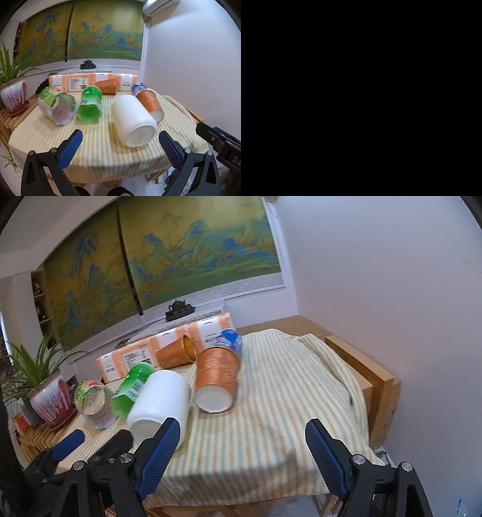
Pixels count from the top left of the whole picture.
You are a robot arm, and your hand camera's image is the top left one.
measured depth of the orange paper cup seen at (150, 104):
0.23 m
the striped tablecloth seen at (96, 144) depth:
0.17 m
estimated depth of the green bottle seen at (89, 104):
0.20 m
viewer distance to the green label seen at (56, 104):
0.16 m
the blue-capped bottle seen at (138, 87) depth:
0.34 m
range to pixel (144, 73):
1.84 m
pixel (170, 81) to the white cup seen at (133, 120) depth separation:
0.92 m
